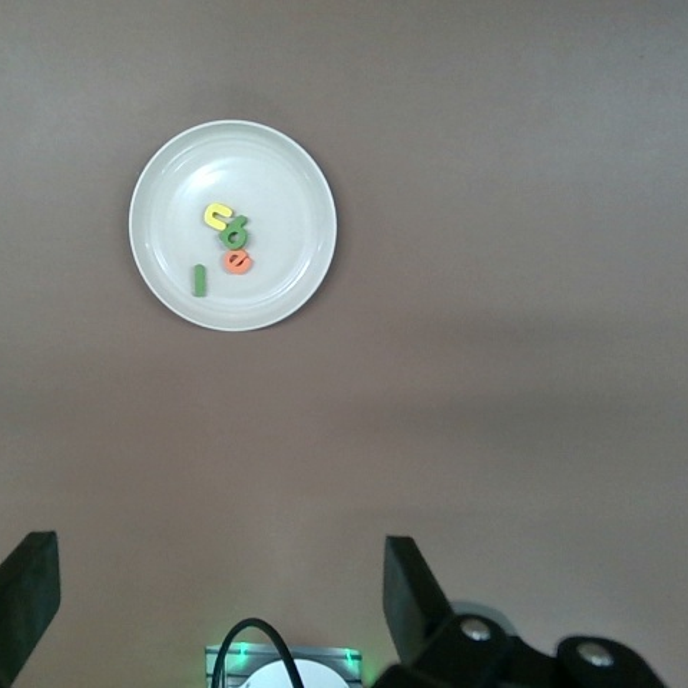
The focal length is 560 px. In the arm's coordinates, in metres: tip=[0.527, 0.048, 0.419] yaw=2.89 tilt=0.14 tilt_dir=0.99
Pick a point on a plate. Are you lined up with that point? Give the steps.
Plate: pixel (241, 165)
Where the gripper would land: (266, 304)
Offset right in the image ≈ -0.023 m
Offset up in the image ≈ 0.135 m
Image right, in the arm's axes = (cos(yaw), sin(yaw)) = (cos(2.89), sin(2.89)) = (-0.969, 0.249)
Image up, in the arm's axes = (-sin(yaw), cos(yaw)) = (-0.249, -0.969)
Move = offset right × image right + offset up × image up = -0.023 × (-0.969, 0.249) + 0.135 × (-0.249, -0.969) = (-0.011, -0.137) m
Goal = tip + move = (0.527, 0.048) + (-0.011, -0.137) = (0.516, -0.089) m
Length of the move = √((-0.011)² + (-0.137)²) = 0.137 m
Lined up (within 0.02 m)? 0.137 ≥ 0.02, so no
